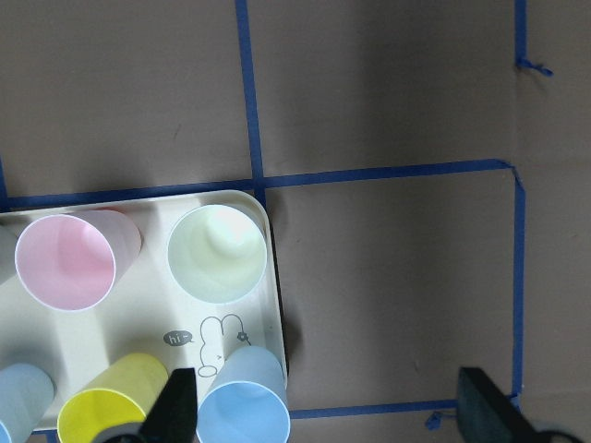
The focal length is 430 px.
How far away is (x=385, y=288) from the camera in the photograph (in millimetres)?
415

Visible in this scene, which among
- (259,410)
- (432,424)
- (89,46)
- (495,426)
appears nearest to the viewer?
(495,426)

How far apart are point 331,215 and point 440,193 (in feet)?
0.335

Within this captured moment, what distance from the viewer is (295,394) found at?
43.8 cm

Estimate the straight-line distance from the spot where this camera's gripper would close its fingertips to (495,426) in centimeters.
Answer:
6.0

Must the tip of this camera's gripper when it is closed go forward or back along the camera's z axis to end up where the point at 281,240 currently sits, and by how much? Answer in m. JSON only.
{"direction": "forward", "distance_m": 0.248}

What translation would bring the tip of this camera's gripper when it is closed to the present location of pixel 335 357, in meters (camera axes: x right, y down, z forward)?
(0.026, 0.077, 0.269)

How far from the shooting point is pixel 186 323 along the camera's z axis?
1.386 feet

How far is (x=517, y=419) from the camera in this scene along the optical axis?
0.113 meters

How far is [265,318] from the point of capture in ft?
1.381

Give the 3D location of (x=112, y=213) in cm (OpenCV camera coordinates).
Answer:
(-16.3, -0.9, 37.6)

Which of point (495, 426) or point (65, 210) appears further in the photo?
point (65, 210)

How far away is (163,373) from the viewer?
419 millimetres

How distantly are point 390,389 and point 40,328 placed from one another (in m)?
0.353

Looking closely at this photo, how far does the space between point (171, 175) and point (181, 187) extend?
1.4cm

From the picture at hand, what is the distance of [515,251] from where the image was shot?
0.408 metres

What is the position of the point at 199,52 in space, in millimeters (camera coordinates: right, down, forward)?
(-86, -150, 375)

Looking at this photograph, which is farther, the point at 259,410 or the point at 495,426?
the point at 259,410

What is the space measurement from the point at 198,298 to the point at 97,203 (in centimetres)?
14.2

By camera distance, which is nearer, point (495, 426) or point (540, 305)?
point (495, 426)

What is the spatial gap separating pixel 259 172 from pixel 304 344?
0.177 meters

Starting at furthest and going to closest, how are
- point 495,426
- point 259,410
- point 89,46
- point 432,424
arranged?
point 432,424
point 259,410
point 89,46
point 495,426

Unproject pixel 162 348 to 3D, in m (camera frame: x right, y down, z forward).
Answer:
(-0.134, 0.125, 0.426)

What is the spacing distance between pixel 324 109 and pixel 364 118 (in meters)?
0.037

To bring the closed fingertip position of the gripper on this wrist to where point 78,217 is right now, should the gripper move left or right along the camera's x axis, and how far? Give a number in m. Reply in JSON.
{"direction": "left", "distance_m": 0.177}

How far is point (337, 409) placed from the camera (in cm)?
43.9

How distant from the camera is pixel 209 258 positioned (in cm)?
39.7
